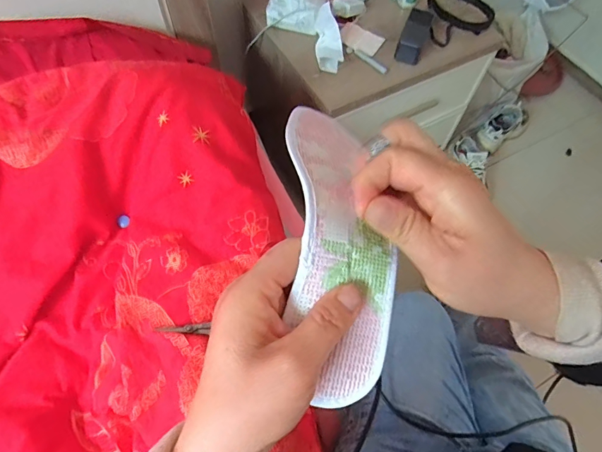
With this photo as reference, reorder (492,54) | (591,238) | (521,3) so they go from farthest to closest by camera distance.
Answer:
(591,238) → (521,3) → (492,54)

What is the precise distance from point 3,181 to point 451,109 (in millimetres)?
1024

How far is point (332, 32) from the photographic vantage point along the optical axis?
87.6 cm

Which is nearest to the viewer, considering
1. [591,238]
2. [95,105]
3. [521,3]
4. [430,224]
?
[430,224]

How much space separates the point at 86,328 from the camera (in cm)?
51.7

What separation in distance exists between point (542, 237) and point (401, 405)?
4.338ft

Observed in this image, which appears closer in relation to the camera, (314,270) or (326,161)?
(314,270)

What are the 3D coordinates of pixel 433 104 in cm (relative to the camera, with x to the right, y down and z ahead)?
(34.1, -31.2, 103.6)

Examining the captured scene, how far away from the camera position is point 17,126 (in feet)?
1.87

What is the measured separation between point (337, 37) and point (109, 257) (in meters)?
0.65

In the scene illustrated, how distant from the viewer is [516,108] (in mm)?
1292

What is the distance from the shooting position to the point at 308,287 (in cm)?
23.2

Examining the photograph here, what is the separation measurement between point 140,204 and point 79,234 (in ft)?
0.29

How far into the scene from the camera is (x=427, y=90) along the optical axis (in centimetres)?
105.8

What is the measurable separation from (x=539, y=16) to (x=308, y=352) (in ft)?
5.26

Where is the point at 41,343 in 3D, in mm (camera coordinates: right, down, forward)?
(-326, 148, 515)

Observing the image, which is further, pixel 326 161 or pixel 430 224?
pixel 326 161

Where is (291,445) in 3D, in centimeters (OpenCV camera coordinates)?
(-1.0, 22.9, 42.4)

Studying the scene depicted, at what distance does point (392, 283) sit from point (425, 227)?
0.04 m

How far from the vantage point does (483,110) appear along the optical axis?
49.59 inches

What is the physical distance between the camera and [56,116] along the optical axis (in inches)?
21.94

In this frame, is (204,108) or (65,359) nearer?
(65,359)

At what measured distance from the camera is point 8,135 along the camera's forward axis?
56.6cm
